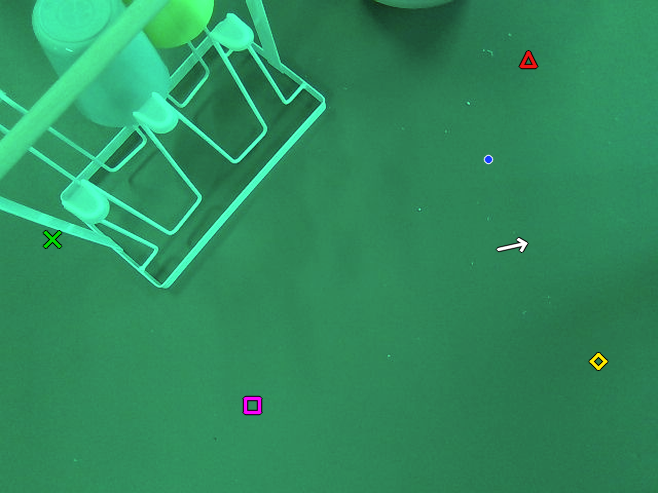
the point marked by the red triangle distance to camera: 43 centimeters.
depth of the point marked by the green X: 42 centimeters.
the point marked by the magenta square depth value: 40 centimeters.
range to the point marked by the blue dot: 42 centimeters.
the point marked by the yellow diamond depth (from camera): 39 centimeters.
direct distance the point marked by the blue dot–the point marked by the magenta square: 29 centimeters.
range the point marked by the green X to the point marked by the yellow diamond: 48 centimeters.
